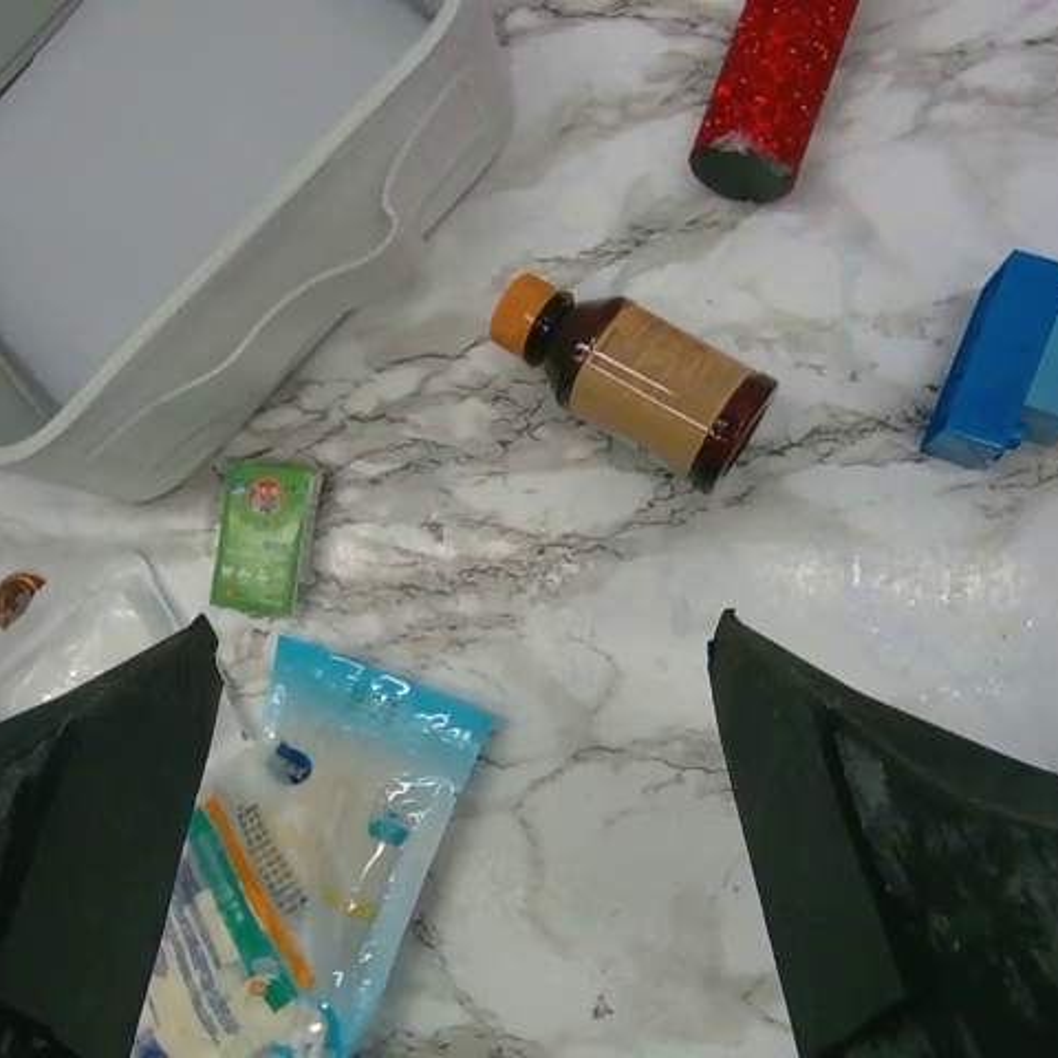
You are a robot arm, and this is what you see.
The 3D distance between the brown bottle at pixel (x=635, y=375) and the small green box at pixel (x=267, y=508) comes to 15.2 centimeters.
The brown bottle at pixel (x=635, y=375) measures 4.1 centimeters across.
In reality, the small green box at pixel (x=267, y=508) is 3.7 centimeters wide.
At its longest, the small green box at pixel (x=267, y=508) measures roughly 5.8 centimeters.
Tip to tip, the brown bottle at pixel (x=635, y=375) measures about 9.9 centimeters.
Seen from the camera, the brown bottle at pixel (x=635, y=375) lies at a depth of 28.5 centimeters.
